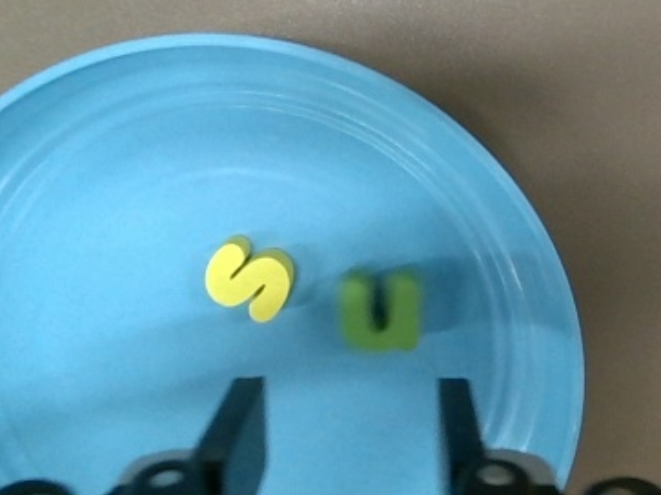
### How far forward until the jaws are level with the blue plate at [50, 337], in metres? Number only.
0.045

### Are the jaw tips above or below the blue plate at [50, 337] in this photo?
below

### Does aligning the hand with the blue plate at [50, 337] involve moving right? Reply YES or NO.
NO

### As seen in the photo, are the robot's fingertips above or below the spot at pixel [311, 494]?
above

